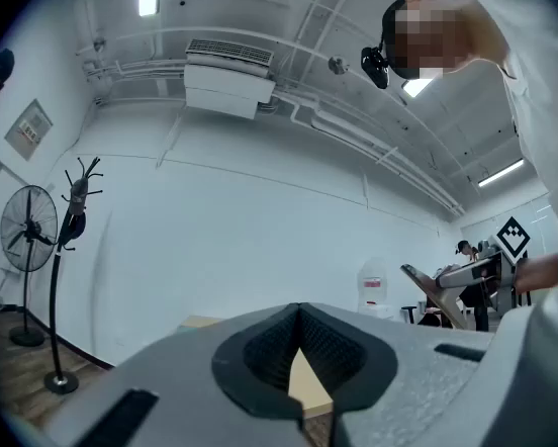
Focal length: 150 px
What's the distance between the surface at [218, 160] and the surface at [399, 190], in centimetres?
Around 312.1 centimetres.

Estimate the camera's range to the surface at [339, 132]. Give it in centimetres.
Around 165.8 centimetres.

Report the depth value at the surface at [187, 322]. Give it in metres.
Around 0.874 metres.

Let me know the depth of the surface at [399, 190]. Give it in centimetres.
Around 241.8 centimetres.

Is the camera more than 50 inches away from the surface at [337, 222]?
Yes.

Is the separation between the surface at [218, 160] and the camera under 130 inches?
Yes.

